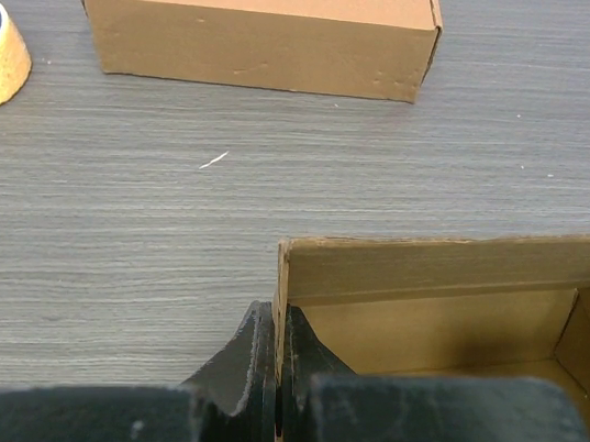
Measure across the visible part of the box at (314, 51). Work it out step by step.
Actual span ~ 26.0 cm
Edges: (97, 51), (434, 51)
Apparent span = 434 - 97 = 337 px
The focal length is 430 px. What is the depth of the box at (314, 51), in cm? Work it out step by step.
Distance from the camera = focal length * actual span / apparent span = 430 * 26.0 / 337 = 33.2 cm
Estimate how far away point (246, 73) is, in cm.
34.2
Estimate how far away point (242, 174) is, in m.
0.310
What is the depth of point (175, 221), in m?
0.288
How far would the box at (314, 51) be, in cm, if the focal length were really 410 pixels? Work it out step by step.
Distance from the camera = focal length * actual span / apparent span = 410 * 26.0 / 337 = 31.6 cm
